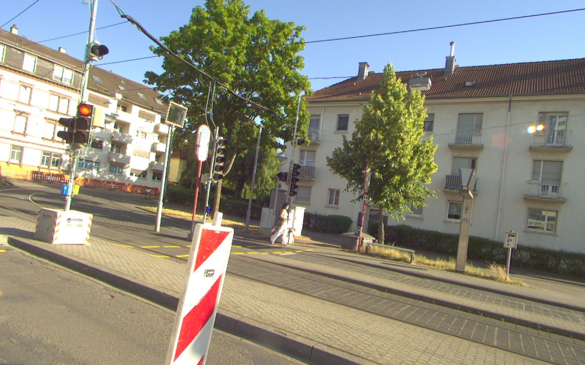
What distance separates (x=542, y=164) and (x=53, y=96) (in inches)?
1965

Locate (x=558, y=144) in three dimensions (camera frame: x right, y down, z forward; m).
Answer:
(16.03, -2.17, 22.12)

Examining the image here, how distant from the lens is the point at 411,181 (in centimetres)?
1450

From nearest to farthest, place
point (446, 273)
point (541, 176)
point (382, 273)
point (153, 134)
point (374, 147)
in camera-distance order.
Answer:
point (382, 273) < point (446, 273) < point (374, 147) < point (541, 176) < point (153, 134)

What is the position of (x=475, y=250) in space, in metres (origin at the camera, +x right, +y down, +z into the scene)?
(9.91, 3.56, 19.66)

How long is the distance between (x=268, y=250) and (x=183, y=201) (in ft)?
69.1

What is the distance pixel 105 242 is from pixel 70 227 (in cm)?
148

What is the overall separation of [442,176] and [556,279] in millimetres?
9966

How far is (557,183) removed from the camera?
71.5 ft

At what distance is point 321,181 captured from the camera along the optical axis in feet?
97.7

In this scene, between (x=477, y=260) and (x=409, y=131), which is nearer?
(x=409, y=131)

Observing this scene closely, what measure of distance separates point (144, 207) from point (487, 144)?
77.7ft

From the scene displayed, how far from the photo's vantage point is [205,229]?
11.8 metres

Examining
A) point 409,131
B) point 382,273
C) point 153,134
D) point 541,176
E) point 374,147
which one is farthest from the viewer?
point 153,134

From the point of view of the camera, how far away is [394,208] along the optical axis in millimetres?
16339

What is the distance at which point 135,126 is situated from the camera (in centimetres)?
5335

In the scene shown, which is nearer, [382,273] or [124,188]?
[382,273]

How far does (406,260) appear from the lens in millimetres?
13997

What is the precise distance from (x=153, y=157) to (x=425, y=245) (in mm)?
45521

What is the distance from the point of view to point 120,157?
50793 mm

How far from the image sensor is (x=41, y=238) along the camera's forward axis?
7418 millimetres

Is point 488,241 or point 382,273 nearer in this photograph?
point 382,273

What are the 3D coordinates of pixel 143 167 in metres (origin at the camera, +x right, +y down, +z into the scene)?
(-21.87, -2.14, 54.73)
